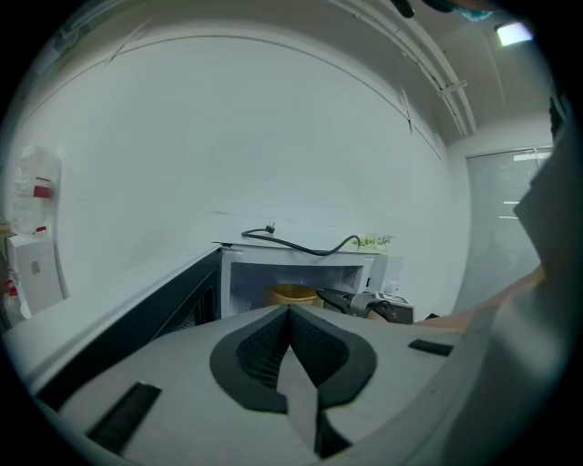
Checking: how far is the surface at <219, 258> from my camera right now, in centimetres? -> 18.4 cm from the camera.
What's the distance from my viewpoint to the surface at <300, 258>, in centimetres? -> 24.6 cm, roughly.
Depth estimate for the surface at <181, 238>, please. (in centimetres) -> About 44.8 cm.
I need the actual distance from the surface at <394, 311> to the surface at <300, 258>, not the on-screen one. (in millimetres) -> Close to 193 mm.
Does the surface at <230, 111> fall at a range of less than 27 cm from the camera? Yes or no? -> No
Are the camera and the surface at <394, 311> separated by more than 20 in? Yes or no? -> No
